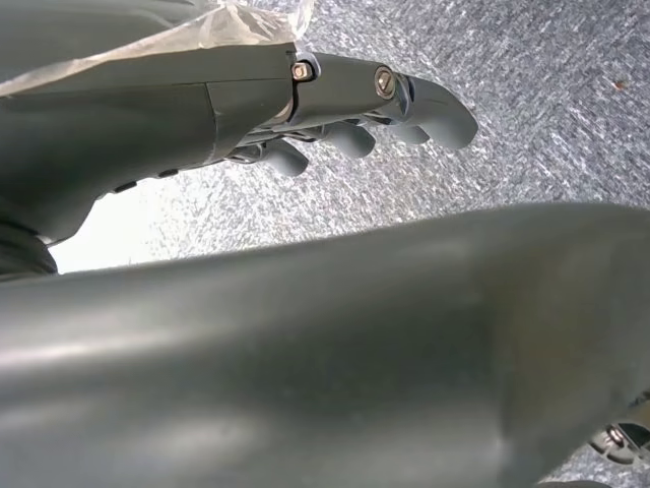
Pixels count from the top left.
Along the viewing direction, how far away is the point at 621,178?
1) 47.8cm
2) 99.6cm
1
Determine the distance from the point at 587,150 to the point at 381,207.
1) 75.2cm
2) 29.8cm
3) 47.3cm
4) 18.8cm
2
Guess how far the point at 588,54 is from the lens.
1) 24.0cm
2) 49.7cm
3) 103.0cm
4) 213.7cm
2
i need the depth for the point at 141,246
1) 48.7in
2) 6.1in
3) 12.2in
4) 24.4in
1
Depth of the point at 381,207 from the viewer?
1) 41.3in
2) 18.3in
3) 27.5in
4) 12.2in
3
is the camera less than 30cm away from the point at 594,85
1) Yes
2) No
2
